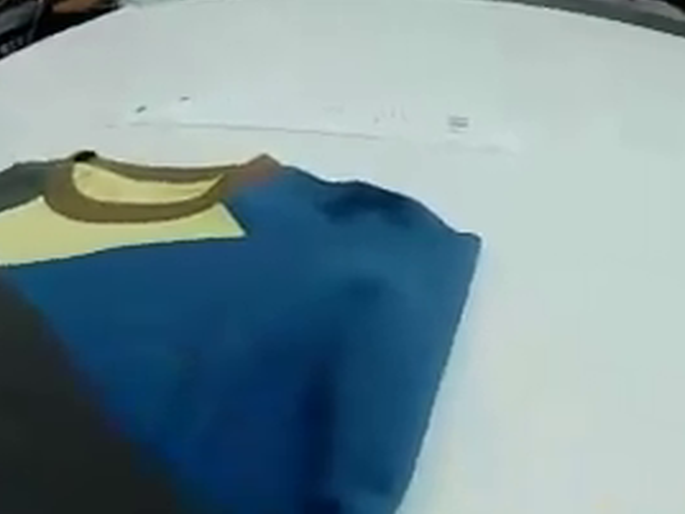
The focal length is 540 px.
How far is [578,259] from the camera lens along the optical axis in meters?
0.210

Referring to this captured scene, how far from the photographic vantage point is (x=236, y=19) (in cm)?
67.9

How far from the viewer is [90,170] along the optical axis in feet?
0.929

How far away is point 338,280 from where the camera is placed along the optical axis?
0.613 ft

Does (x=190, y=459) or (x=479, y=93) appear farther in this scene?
(x=479, y=93)

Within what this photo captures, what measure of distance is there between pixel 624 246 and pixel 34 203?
11.71 inches

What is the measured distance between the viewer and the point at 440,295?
18.0 cm

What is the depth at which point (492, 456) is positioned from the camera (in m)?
0.137

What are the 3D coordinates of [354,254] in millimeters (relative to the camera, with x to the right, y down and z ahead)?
(4, -1, 199)

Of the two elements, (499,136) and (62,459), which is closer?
(62,459)

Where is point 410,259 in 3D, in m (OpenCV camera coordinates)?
(0.024, 0.001, 0.194)

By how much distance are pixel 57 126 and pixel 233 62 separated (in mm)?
177

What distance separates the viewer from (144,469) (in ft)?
0.424

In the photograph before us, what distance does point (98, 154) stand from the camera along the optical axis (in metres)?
0.306

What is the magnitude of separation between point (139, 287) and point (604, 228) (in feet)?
0.666

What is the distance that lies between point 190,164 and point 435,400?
20.1 centimetres

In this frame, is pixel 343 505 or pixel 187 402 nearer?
pixel 343 505

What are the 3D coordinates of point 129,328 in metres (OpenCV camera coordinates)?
(-0.074, 0.024, 0.176)

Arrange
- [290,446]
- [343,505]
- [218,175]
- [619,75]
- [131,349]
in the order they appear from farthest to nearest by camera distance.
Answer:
1. [619,75]
2. [218,175]
3. [131,349]
4. [290,446]
5. [343,505]

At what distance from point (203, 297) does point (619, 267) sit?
0.168 meters

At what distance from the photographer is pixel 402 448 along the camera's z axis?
5.01 inches

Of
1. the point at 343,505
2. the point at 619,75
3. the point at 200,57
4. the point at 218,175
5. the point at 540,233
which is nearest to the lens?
the point at 343,505

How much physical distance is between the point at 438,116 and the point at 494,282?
0.172 m
